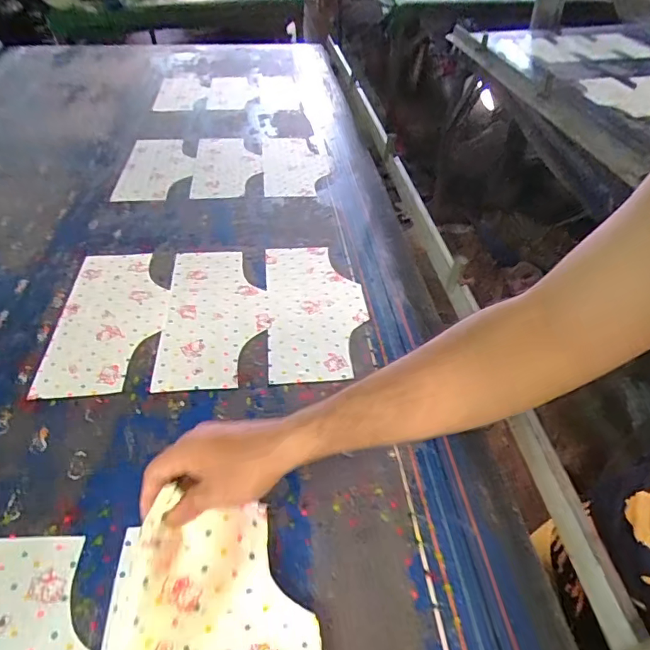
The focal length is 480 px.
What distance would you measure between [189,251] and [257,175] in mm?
340

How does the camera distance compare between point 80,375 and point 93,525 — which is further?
point 80,375

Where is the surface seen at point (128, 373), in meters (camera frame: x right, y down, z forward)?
(-0.264, 0.065, 0.647)

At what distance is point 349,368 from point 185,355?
22.7 centimetres

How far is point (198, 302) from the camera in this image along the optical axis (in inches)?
30.12

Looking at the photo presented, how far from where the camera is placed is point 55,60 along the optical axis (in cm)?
186.6

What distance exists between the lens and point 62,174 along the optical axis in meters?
1.094

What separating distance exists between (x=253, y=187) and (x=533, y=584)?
2.984 feet

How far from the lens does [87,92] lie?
1692 mm

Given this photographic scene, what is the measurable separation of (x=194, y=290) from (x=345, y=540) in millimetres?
468

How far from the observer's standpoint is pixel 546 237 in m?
2.052

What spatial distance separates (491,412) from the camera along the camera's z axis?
0.395 metres

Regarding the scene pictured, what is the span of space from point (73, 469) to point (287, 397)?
10.09 inches

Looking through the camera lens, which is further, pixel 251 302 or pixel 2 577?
pixel 251 302

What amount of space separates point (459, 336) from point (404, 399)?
7.0 centimetres

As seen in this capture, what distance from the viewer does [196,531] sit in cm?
43.0

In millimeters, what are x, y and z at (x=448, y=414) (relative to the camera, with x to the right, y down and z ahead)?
(102, 74, 399)

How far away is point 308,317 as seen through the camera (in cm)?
73.6

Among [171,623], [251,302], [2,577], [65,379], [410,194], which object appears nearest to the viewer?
[171,623]

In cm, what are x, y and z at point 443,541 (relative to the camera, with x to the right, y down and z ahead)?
(12.0, 22.0, 49.0)

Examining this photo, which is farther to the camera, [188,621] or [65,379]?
[65,379]

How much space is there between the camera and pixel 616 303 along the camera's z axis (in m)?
0.317

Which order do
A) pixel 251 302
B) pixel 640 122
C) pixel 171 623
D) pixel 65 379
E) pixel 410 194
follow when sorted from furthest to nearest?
pixel 640 122 → pixel 410 194 → pixel 251 302 → pixel 65 379 → pixel 171 623
